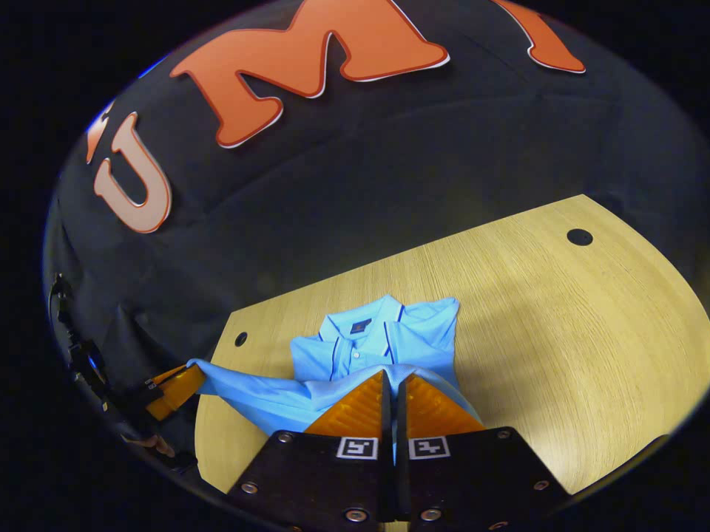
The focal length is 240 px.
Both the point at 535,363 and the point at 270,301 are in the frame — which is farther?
the point at 270,301

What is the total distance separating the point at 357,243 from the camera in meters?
0.481

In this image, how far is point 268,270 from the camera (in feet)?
1.757

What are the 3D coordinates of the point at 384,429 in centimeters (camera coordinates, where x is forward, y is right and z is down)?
(7.6, 0.9, 7.7)

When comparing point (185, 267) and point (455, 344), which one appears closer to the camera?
point (455, 344)

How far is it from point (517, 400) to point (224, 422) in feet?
1.797

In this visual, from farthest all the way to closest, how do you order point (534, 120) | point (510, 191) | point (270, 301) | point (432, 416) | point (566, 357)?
point (270, 301) → point (510, 191) → point (534, 120) → point (566, 357) → point (432, 416)

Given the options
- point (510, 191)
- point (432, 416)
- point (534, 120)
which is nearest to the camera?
point (432, 416)

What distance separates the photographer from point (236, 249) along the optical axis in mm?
469

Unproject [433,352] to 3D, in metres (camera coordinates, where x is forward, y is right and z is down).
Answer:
(0.288, 0.103, 0.134)

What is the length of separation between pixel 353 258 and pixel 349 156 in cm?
26.3

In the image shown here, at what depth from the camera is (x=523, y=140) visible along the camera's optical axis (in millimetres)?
263

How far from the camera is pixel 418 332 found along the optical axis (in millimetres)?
330

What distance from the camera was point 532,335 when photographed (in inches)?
9.18

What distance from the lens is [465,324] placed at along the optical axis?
0.305 metres

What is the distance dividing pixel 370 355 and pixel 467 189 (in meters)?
0.360

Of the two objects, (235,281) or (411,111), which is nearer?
(411,111)

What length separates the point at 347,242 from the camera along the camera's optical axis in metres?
0.477

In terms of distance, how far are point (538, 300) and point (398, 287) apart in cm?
25.3

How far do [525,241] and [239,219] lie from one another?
54.0 centimetres

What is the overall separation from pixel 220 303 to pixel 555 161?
0.924m

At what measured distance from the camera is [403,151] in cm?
31.2

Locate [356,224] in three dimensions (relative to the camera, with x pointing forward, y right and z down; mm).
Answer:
(437, 2, -87)
